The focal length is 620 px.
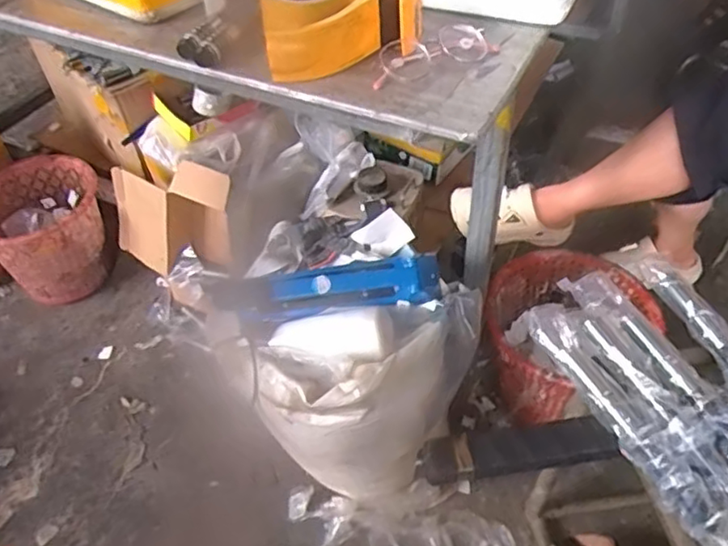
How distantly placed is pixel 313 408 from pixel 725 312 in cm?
99.8

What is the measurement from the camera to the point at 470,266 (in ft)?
3.204

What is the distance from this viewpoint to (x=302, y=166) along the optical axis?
1.292 metres

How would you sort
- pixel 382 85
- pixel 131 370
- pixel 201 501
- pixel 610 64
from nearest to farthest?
pixel 382 85, pixel 201 501, pixel 131 370, pixel 610 64

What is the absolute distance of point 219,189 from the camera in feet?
3.791

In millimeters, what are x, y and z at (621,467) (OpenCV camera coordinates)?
(445, 333, 1109)

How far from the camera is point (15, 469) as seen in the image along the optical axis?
1162mm

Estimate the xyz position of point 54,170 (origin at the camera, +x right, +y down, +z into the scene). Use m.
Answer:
(-0.692, -0.232, 1.350)

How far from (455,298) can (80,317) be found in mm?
925

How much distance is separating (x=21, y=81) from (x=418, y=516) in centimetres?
189.2

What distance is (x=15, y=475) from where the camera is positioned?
1.156m

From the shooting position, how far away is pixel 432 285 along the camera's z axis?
90.5cm

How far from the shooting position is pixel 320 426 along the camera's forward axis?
83.3cm

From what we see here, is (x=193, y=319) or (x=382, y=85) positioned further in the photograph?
(x=193, y=319)

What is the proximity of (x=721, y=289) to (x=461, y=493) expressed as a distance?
0.740 meters

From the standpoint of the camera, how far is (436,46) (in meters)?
0.582

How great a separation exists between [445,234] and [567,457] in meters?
0.758

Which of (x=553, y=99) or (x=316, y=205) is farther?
(x=553, y=99)

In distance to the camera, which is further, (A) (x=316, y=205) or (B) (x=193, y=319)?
(B) (x=193, y=319)

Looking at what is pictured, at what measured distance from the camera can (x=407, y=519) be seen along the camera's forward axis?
3.567ft

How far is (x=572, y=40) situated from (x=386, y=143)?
845 mm

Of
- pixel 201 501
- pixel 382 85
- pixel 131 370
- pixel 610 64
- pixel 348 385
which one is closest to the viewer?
pixel 382 85

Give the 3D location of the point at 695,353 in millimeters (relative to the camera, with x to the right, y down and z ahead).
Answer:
(385, 92, 735)
